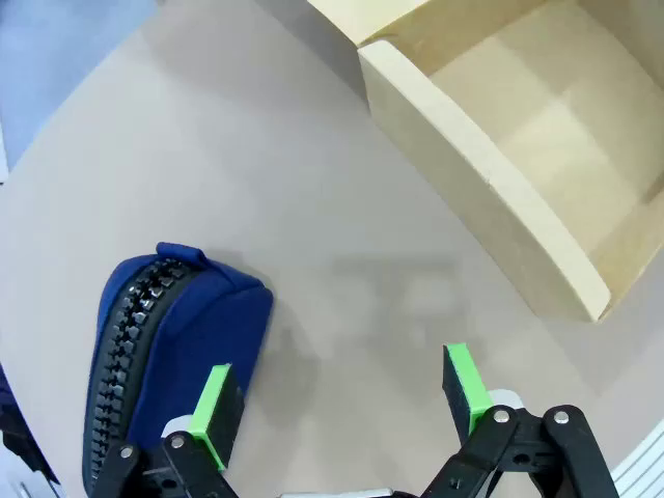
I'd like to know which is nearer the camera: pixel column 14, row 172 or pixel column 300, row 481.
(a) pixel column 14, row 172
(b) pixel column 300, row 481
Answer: b
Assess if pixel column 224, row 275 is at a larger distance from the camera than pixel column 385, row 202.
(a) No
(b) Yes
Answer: a
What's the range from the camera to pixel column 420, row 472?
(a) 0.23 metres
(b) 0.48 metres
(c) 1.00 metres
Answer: a
